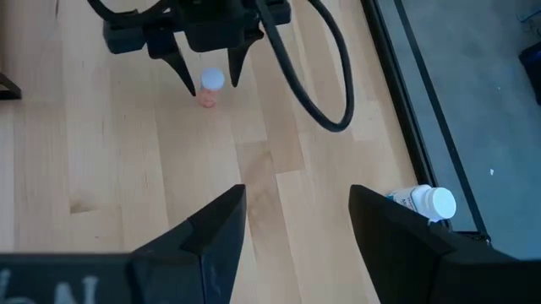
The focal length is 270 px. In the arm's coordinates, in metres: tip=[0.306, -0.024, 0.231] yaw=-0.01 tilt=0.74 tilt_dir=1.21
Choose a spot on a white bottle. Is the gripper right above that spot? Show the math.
White bottle: pixel (431, 201)
Going straight down, the gripper lands at: (219, 226)
Offset right in the image ≈ 0.253 m
Offset up in the image ≈ 0.031 m
Image right, in the arm's axes = (cos(yaw), sin(yaw)) = (cos(-0.01), sin(-0.01)) = (1.000, -0.010)
Image up, in the arm's axes = (-sin(yaw), cos(yaw)) = (0.010, 1.000)
Move = offset right × image right + offset up × image up = 0.253 × (1.000, -0.010) + 0.031 × (0.010, 1.000) = (0.253, 0.028) m
New position = tip + move = (0.306, -0.024) + (0.253, 0.028) = (0.559, 0.004) m
Distance to move = √(0.253² + 0.028²) = 0.255 m
Lined up (within 0.02 m)? 0.255 ≥ 0.02, so no
